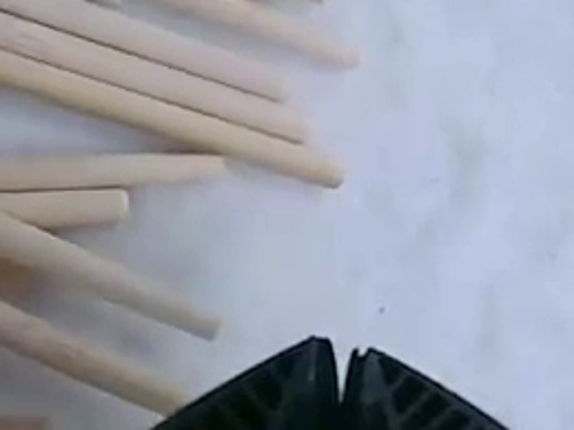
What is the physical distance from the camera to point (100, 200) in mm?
152

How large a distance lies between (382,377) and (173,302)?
4.2 centimetres

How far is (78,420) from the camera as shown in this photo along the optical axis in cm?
14.7

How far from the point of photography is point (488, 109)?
18.0cm

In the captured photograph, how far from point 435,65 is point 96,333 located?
7.5 cm

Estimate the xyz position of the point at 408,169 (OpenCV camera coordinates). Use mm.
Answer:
(21, -8, 173)

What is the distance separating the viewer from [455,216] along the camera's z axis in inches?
6.85

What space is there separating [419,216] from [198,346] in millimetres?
45

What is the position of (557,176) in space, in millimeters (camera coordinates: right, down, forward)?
(50, -7, 182)

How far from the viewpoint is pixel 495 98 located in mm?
181

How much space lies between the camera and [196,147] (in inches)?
6.34

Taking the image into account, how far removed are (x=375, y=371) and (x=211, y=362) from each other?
1.52 inches

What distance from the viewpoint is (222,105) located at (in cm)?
16.2

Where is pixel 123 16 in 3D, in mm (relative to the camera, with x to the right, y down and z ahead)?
(-25, -31, 158)

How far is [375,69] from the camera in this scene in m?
0.174

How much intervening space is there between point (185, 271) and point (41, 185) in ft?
0.082

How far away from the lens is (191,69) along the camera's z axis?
16.1 cm

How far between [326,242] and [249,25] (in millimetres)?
38
